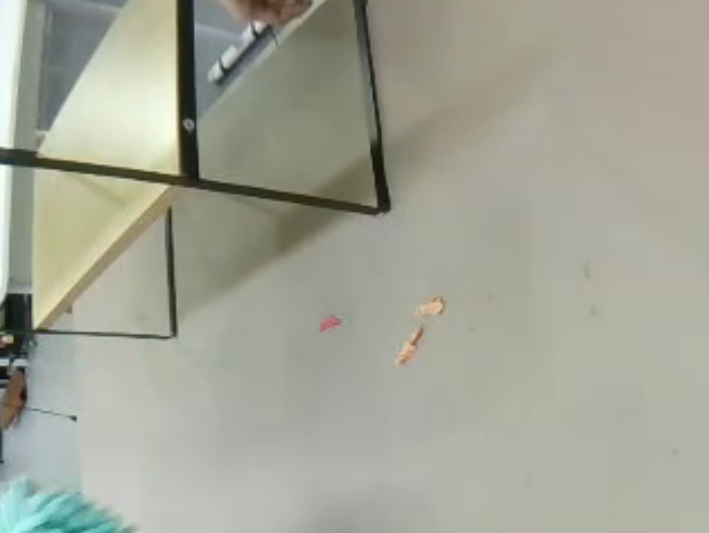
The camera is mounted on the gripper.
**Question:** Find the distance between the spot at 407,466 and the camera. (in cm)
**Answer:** Approximately 54 centimetres.

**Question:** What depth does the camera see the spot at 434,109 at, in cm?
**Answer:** Estimated at 55 centimetres.

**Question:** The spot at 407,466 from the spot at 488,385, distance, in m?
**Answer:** Best guess: 0.10 metres.

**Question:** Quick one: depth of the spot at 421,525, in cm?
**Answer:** It's roughly 52 centimetres from the lens.

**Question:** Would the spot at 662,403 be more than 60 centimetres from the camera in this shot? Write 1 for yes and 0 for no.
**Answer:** 0

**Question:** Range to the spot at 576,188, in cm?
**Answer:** Roughly 44 centimetres.

